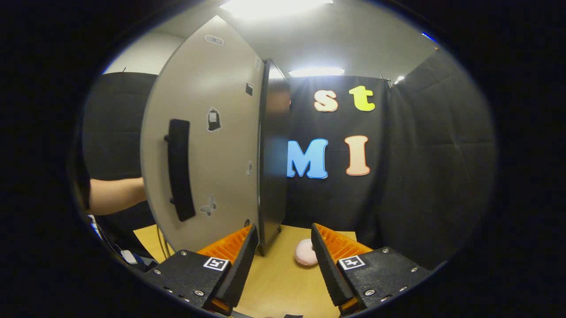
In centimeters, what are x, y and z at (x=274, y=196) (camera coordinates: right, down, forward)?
(-3.7, 16.1, 56.5)

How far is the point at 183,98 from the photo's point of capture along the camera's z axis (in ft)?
0.497

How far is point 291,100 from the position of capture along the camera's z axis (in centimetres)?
105.1

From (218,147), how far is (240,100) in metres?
0.155

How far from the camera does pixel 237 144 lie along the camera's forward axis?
319 mm

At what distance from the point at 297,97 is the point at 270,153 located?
31.80 inches

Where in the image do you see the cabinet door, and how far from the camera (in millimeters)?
[208, 150], 226 millimeters

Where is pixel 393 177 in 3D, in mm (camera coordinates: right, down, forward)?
(700, 109, 694)

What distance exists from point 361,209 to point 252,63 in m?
1.039

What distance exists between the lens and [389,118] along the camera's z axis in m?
0.799

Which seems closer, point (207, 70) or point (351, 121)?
point (207, 70)

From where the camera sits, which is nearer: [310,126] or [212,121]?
[212,121]

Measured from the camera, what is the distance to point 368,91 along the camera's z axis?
88.0 centimetres

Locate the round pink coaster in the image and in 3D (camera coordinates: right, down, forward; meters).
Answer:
(304,254), at (0.082, 0.415, 0.445)

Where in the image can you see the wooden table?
(274, 287)

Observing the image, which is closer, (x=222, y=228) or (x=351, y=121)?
(x=222, y=228)

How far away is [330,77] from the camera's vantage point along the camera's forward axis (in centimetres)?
99.1

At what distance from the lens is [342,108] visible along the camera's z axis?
0.930 m

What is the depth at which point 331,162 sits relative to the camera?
0.890m

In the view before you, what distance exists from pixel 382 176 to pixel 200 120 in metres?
0.998
